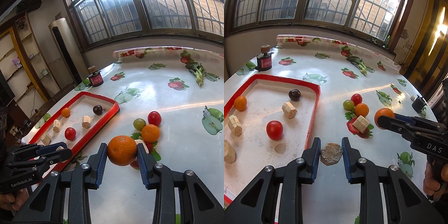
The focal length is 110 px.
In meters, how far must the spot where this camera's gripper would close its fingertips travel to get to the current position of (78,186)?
0.080

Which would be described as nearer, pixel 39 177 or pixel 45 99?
pixel 39 177

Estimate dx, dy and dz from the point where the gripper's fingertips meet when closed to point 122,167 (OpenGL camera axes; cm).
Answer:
(0.7, -5.8, -4.9)

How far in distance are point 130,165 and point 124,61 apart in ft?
1.965

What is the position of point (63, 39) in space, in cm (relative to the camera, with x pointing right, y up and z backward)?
(-90.1, 131.2, -142.0)

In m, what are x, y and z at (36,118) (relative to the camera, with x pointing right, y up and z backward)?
(-1.365, -0.099, -1.562)

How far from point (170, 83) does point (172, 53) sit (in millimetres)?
263

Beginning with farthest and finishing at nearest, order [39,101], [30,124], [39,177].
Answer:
[39,101], [30,124], [39,177]

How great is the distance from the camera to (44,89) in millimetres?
1759

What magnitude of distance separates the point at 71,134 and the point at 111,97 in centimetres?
17.8

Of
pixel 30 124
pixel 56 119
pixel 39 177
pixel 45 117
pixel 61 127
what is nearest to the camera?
pixel 39 177

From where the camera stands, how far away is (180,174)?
60 millimetres

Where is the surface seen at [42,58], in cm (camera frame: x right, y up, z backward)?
(-138.7, 105.9, -156.5)

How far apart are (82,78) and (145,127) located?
2034 millimetres

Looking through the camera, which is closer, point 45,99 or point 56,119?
point 56,119

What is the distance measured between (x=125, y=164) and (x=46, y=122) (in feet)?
1.146

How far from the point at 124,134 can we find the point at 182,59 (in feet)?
1.607

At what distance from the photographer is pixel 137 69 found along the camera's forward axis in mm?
476

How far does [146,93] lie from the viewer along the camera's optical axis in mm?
313

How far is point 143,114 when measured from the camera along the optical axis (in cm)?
25.4

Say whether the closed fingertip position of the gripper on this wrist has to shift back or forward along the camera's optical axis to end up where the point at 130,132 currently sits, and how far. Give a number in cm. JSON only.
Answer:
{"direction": "forward", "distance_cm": 10.3}

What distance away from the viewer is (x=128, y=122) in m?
0.253

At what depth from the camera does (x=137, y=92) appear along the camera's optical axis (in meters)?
0.332

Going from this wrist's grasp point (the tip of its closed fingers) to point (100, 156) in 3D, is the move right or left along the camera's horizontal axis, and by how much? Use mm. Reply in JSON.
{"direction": "left", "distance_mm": 24}

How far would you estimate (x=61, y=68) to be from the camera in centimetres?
193.3

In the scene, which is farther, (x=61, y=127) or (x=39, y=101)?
(x=39, y=101)

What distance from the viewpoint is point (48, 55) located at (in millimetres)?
1695
